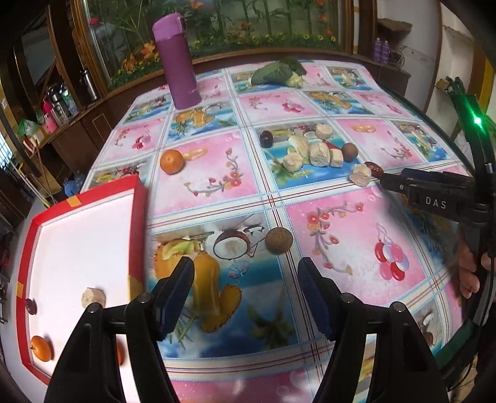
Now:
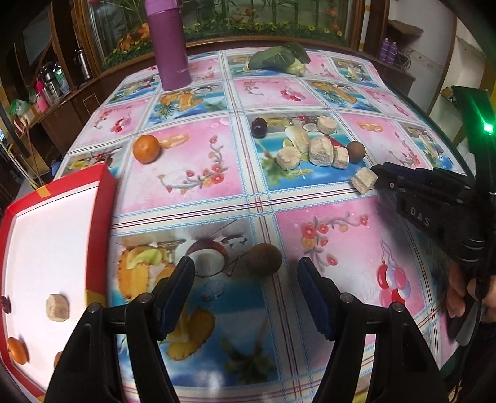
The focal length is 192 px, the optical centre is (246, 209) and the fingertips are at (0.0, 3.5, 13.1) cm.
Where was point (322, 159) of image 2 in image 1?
[321, 160]
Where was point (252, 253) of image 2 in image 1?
[269, 235]
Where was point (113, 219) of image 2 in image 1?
[147, 221]
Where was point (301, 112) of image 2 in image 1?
[301, 122]
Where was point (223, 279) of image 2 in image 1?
[247, 260]
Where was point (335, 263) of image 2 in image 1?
[337, 242]
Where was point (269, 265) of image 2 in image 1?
[283, 243]
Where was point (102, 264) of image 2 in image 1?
[140, 258]
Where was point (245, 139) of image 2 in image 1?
[256, 149]
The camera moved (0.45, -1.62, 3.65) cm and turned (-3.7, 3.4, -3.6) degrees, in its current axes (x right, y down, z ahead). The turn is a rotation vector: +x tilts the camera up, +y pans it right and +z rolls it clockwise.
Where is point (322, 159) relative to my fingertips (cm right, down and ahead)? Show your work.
Match in image 1: (321, 160)
Lens distortion: small
With the camera's turn undone = (321, 160) rotated by (3.7, -3.4, 3.6) degrees = (313, 152)
Shift in x = 313 - 322 = -9 px, too small to triangulate
Depth ≈ 17.0 cm
Right of the camera ≈ 7.4 cm
Down from the camera ≈ -4.9 cm
Offset = (right, down, depth) - fingertips = (7.4, -4.9, 17.0) - (0.0, 3.5, 13.1) = (7.4, -8.4, 3.9) cm
Would closing now pinch that exact spot? no
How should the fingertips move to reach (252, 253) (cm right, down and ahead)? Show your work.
Match in image 1: (269, 235)
Lens distortion: small
With the camera's turn undone = (269, 235) rotated by (3.7, -3.4, 3.6) degrees = (256, 223)
Shift in y = 223 - 253 = -30 px
Pixels from centre = 223 - 209 = 14 px
Depth = (focal length · move down - pixels from centre · move ahead) / shift = (192 · (-1.62) - 14 · 3.65) / (-30) = (-311.04 - 51.1) / (-30) = -362.14 / (-30) = 12.1 cm
Right of the camera = (x - centre x) · depth / focal length = (252 - 246) · 12.1 / 192 = 0.4 cm
Down from the camera = (y - centre y) · depth / focal length = (253 - 209) · 12.1 / 192 = 2.8 cm
Offset = (right, down, depth) - fingertips = (0.4, 2.8, 12.1) - (0.0, 3.5, 13.1) = (0.4, -0.7, -1.0) cm
Would closing now pinch that exact spot? yes
